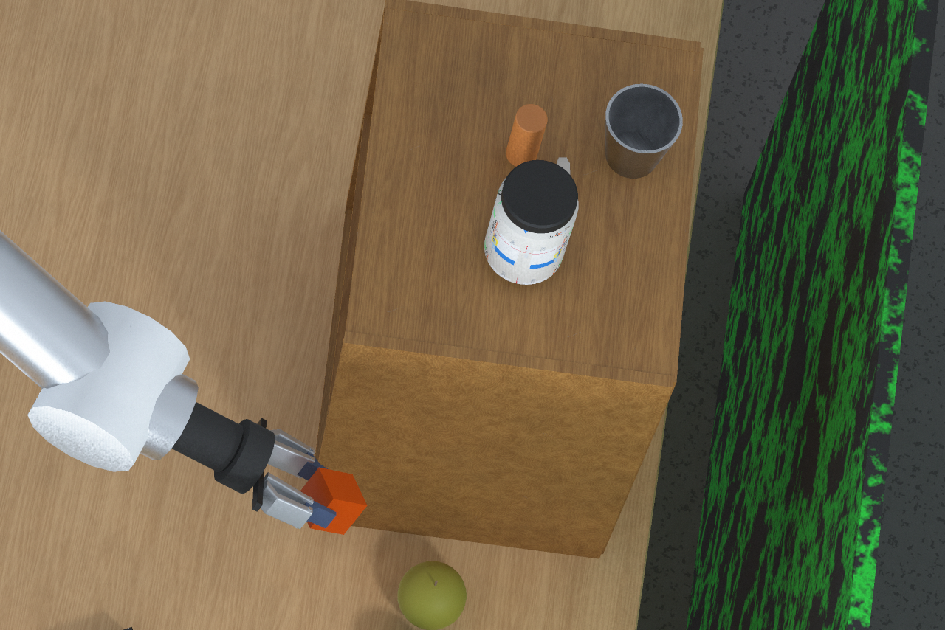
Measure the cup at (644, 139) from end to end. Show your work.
Physical size: about 8.7 cm
Edge pixels: (644, 84), (644, 175)
Apparent size = 175 - 84 = 91 px
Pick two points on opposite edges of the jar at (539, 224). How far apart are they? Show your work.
Physical size: about 7.4 cm
Edge pixels: (493, 209), (570, 234)
Apparent size = sqrt((570 - 493)^2 + (234 - 209)^2) = 81 px
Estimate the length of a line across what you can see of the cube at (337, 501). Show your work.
Physical size: about 5.0 cm
Edge pixels: (312, 497), (365, 507)
Apparent size = sqrt((365 - 312)^2 + (507 - 497)^2) = 54 px
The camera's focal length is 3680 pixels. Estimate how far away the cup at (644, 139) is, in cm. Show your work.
Distance = focal length * physical size / apparent size = 3680 * 8.7 / 91 = 351.8 cm
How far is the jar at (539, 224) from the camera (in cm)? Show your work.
Distance = focal length * physical size / apparent size = 3680 * 7.4 / 81 = 336.2 cm
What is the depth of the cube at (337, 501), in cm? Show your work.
Distance = focal length * physical size / apparent size = 3680 * 5.0 / 54 = 340.7 cm
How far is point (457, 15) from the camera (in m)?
3.565
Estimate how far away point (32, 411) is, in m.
3.334
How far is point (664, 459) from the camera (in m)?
4.714
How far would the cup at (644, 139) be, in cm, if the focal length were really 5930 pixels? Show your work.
Distance = focal length * physical size / apparent size = 5930 * 8.7 / 91 = 566.9 cm
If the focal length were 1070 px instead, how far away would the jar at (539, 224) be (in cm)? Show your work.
Distance = focal length * physical size / apparent size = 1070 * 7.4 / 81 = 97.8 cm
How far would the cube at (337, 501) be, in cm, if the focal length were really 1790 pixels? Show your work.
Distance = focal length * physical size / apparent size = 1790 * 5.0 / 54 = 165.7 cm
